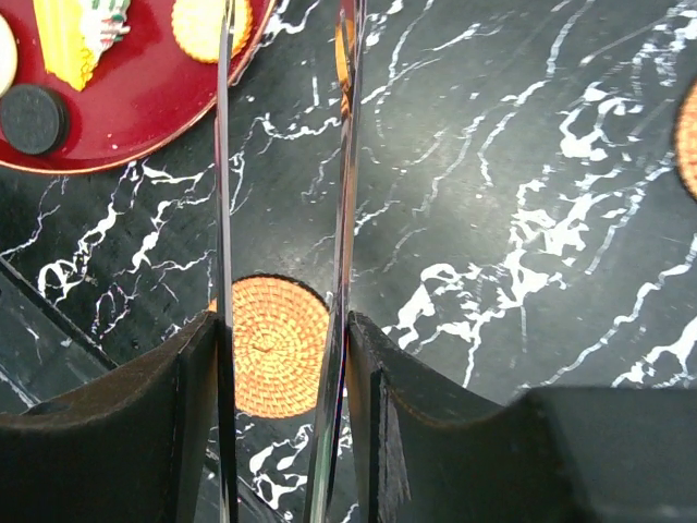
A person stands in front of the camera, facing it. Which of their hands, right or left, is farther from the red tray @ (146, 97)?
A) left
B) right
A
Which half of the photo could you skip when looking for the orange cookie @ (194, 43), right or left?
A) left
B) right
B
